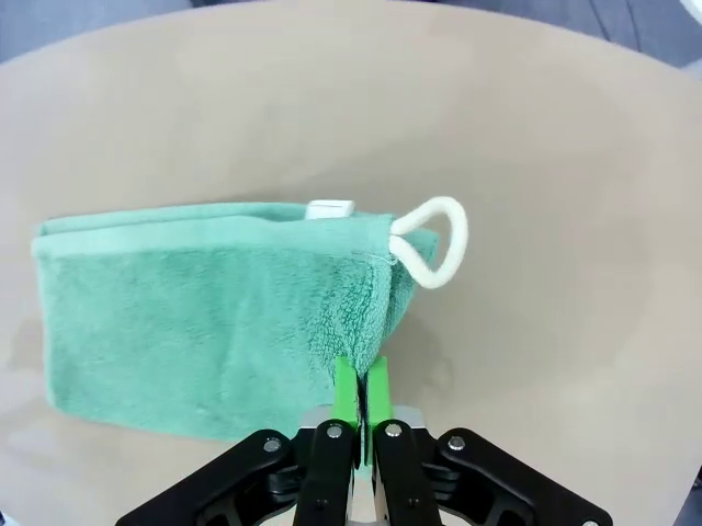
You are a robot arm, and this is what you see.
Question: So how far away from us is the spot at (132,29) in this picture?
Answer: 24.9 centimetres

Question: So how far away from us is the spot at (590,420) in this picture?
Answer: 26.7 centimetres

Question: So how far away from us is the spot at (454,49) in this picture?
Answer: 24.0 centimetres

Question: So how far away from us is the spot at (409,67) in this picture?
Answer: 24.3 centimetres

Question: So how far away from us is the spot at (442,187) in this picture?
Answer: 25.2 centimetres

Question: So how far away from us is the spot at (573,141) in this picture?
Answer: 24.3 centimetres

